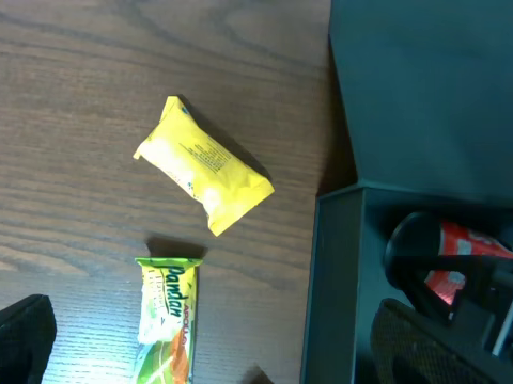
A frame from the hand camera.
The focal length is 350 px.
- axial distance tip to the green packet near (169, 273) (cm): 15.0
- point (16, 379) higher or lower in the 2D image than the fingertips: lower
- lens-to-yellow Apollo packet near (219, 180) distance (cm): 28.2
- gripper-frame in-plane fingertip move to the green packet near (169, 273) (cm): left: 3.3, then down: 10.8
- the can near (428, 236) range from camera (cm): 25.7
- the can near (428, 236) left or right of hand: right
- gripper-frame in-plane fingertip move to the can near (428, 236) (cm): right: 16.2, then down: 7.0
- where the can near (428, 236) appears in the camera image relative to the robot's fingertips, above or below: above
